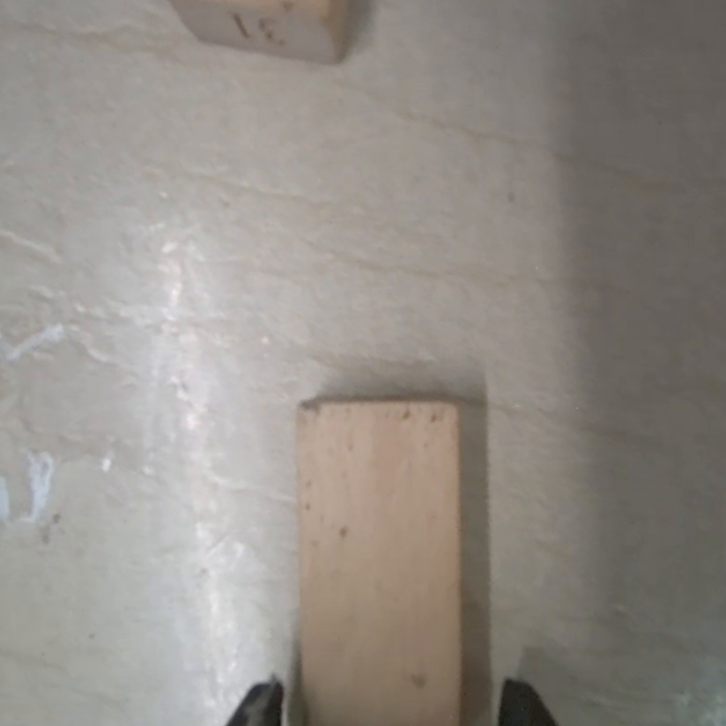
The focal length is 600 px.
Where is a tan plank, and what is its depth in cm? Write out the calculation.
Position in the image: (380, 453)
Opposite edges: (300, 659), (461, 658)
Apparent span = √((461 − 300)² + (659 − 658)²) = 161 px
Physical span ≈ 2.4 cm
Distance = focal length × physical span ÷ apparent span = 600 × 2.4 ÷ 161 = 8.9 cm
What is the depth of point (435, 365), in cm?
10.1
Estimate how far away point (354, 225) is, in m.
0.101
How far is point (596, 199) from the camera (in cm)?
9.9
